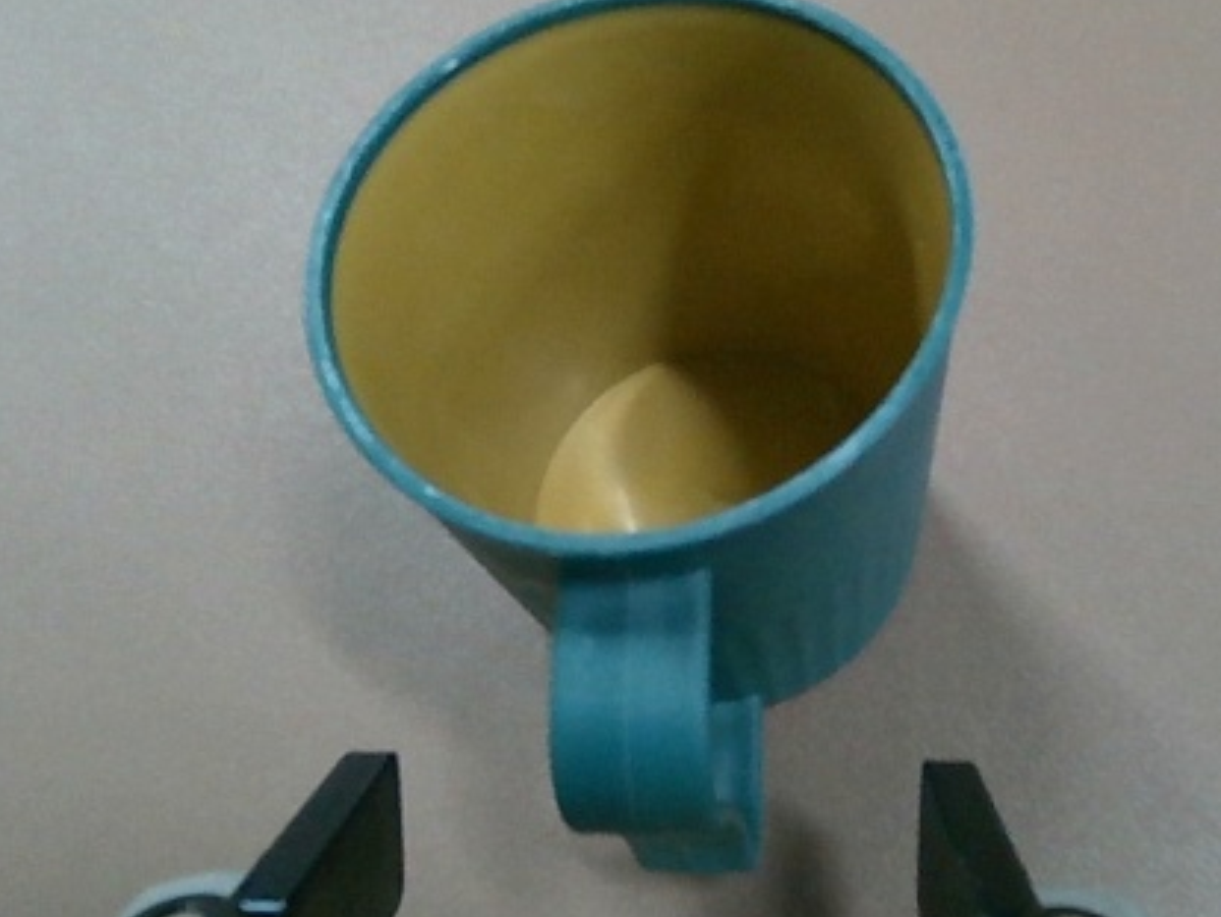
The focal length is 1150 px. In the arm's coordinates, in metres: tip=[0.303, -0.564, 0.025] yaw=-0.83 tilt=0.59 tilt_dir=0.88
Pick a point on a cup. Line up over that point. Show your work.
Cup: pixel (641, 257)
Where the gripper would land: (659, 842)
Error right in the picture ≈ -0.004 m
Error up in the picture ≈ 0.101 m
Picture right, in the arm's axes = (cos(yaw), sin(yaw)) = (cos(-0.83), sin(-0.83)) = (0.675, -0.738)
Picture up, in the arm's axes = (-sin(yaw), cos(yaw)) = (0.738, 0.675)
Move = error right × picture right + error up × picture up = -0.004 × (0.675, -0.738) + 0.101 × (0.738, 0.675) = (0.072, 0.071) m
Goal = tip + move = (0.303, -0.564) + (0.072, 0.071) = (0.375, -0.493) m
Distance to move = √(0.072² + 0.071²) = 0.101 m
Lined up before moving (within 0.02 m)? 0.101 ≥ 0.02, so no
